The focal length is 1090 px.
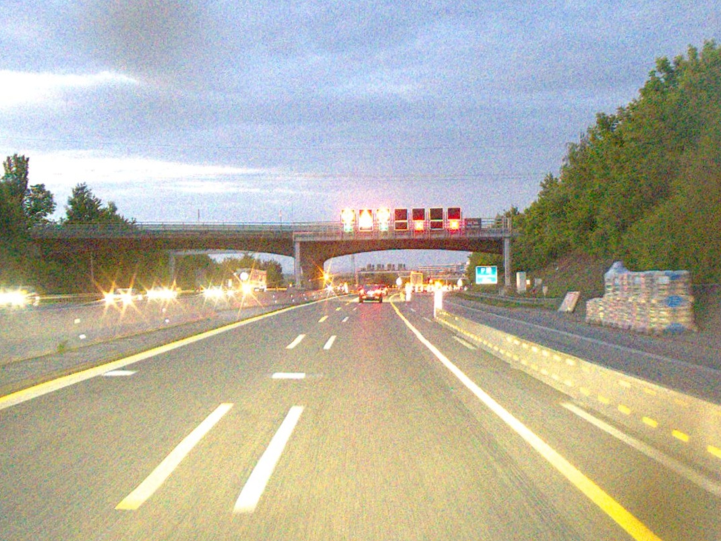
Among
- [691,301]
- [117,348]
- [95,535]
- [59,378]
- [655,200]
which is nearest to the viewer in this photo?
[95,535]

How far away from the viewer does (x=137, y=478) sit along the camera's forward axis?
854 centimetres

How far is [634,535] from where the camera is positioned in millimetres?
6707

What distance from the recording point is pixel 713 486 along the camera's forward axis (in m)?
8.30

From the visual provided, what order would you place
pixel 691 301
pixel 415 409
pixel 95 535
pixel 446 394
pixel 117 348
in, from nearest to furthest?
pixel 95 535 < pixel 415 409 < pixel 446 394 < pixel 117 348 < pixel 691 301

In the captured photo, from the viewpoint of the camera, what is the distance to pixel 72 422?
11844 millimetres

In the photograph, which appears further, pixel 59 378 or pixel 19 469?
pixel 59 378

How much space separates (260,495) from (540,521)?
2.06 meters

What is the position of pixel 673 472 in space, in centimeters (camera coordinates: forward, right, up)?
(881, 255, -157)

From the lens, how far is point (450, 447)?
1023cm

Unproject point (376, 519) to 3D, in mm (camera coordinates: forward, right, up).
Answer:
(7085, 101, -1548)

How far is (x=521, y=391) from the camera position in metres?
15.7

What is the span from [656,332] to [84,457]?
25.0 meters

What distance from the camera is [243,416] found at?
12523 millimetres

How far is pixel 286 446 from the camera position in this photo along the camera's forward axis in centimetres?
1039

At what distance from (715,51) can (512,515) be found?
6677cm

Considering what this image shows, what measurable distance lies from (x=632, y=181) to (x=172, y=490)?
4572 cm

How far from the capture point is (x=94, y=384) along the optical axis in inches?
646

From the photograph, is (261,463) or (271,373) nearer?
(261,463)

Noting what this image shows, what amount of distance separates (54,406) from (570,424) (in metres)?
6.32

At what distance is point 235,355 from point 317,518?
16.2 m

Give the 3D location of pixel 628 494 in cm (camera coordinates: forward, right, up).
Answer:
(795, 196, -156)

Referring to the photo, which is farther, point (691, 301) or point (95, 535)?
point (691, 301)
